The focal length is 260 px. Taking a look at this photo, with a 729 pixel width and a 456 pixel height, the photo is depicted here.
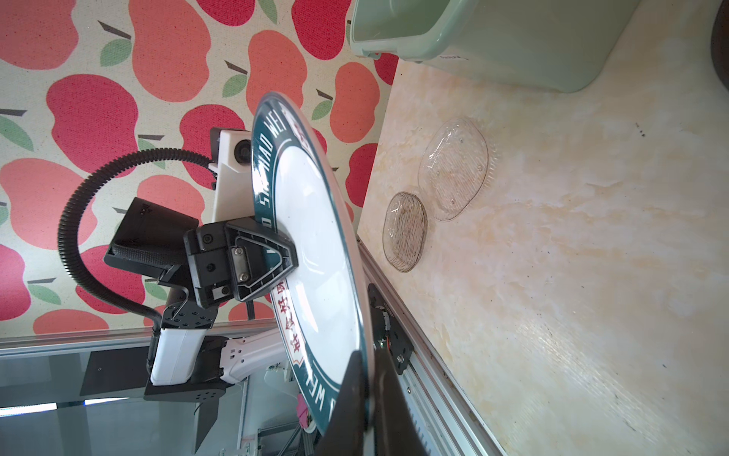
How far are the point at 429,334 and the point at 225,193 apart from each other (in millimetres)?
375

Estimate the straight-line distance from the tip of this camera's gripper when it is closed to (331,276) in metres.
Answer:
0.052

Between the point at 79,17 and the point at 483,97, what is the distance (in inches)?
27.82

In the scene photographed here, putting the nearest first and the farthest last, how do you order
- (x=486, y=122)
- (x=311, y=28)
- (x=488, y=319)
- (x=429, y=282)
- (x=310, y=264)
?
(x=310, y=264) < (x=488, y=319) < (x=486, y=122) < (x=429, y=282) < (x=311, y=28)

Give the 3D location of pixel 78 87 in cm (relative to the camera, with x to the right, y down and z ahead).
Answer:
(-55.1, -23.0, 48.1)

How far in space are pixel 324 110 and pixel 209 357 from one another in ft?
1.853

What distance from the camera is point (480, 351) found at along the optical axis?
343mm

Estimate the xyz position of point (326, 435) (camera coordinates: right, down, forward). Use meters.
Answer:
(-0.010, 0.047, 0.058)

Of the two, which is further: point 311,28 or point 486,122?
point 311,28

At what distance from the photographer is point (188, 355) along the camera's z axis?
35.8 centimetres

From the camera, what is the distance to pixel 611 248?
0.229 m

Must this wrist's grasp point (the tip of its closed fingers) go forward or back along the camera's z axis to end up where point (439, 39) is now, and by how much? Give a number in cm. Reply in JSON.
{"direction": "forward", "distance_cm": 7.9}

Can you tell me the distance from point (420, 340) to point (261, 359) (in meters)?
0.290

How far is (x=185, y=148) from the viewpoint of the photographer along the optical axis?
57.8cm

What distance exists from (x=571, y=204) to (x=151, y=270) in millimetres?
439

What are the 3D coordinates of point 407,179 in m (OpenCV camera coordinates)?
(0.082, -0.075, 0.538)

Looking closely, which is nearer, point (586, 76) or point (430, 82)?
point (586, 76)

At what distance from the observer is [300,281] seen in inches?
7.18

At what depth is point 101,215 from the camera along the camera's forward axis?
0.566m

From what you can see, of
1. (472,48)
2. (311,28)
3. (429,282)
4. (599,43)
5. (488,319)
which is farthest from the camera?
(311,28)

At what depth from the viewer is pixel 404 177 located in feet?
1.806

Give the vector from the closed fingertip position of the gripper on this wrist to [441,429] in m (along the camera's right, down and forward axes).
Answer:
(0.113, 0.258, 0.300)

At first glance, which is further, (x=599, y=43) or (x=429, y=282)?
(x=429, y=282)

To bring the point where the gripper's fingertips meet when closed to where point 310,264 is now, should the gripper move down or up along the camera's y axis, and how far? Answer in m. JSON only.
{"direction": "up", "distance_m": 0.022}

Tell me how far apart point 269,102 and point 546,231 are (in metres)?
0.296

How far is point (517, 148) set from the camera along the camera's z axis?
32.0cm

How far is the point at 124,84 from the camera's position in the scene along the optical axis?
0.504 m
